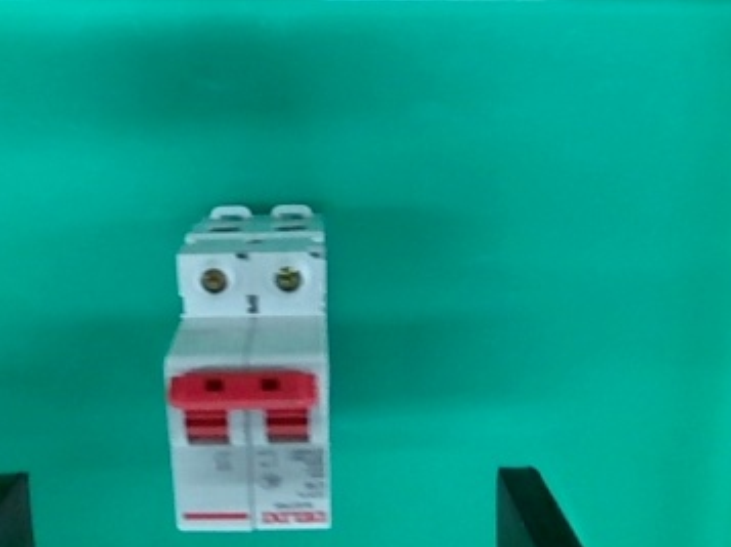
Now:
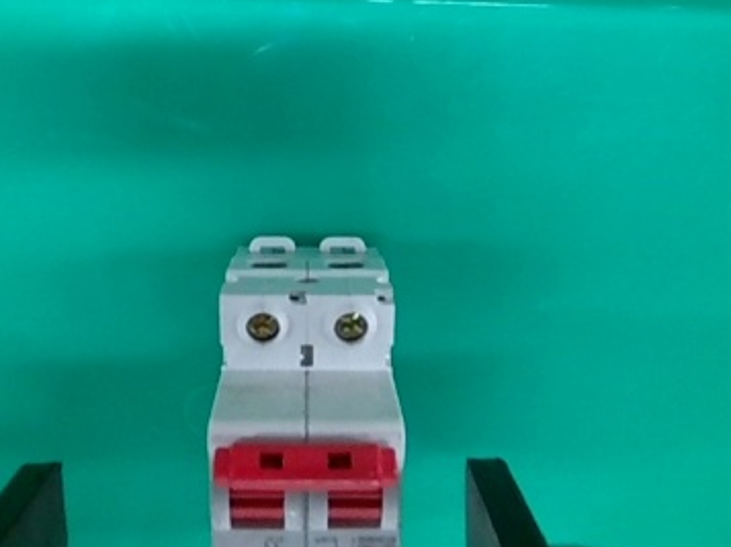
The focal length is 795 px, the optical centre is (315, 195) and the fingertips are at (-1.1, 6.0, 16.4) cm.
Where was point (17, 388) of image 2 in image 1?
[15, 342]
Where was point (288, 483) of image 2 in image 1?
[228, 403]
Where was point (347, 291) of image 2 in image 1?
[285, 249]
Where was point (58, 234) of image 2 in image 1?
[47, 207]
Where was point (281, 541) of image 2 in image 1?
[229, 455]
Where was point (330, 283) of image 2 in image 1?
[272, 243]
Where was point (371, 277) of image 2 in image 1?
[308, 237]
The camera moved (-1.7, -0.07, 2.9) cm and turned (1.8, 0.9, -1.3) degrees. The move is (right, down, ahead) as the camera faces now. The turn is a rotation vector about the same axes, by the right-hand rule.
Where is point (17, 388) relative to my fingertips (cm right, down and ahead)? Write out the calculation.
Same point in image 1: (15, 342)
Lens distortion: small
Without the rotation = (15, 342) rotated by (-1.8, -0.9, 1.3) degrees = (-5, 362)
Parallax in y = 362 − 388 = -26 px
Pixels from centre = 362 − 195 = 167 px
Depth = (focal length × move down − pixels from centre × move ahead) / parallax = (795 × (-0.07) − 167 × 2.9) / (-26) = (-55.65 − 484.3) / (-26) = -539.95 / (-26) = 20.8 cm
Right of the camera = (x − centre x) × depth / focal length = (17 − 315) × 20.8 / 795 = -7.8 cm
Down from the camera = (y − centre y) × depth / focal length = (388 − 195) × 20.8 / 795 = 5.0 cm
Offset = (right, down, depth) − fingertips = (-7.8, 5.0, 20.8) − (-1.1, 6.0, 16.4) = (-6.7, -1.0, 4.4) cm
Between the fingers? no
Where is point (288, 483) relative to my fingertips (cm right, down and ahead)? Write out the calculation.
Same point in image 1: (228, 403)
Lens distortion: small
Without the rotation = (228, 403) rotated by (-1.8, -0.9, 1.3) degrees = (209, 428)
Parallax in x = 209 − 288 = -79 px
Pixels from centre = 209 − 315 = -106 px
Depth = (focal length × move right − pixels from centre × move ahead) / parallax = (795 × (-1.7) − (-106) × 2.9) / (-79) = (-1351.5 − (-307.4)) / (-79) = -1044.1 / (-79) = 13.2 cm
Right of the camera = (x − centre x) × depth / focal length = (288 − 315) × 13.2 / 795 = -0.4 cm
Down from the camera = (y − centre y) × depth / focal length = (483 − 195) × 13.2 / 795 = 4.8 cm
Offset = (right, down, depth) − fingertips = (-0.4, 4.8, 13.2) − (-1.1, 6.0, 16.4) = (0.7, -1.2, -3.2) cm
Between the fingers? maybe
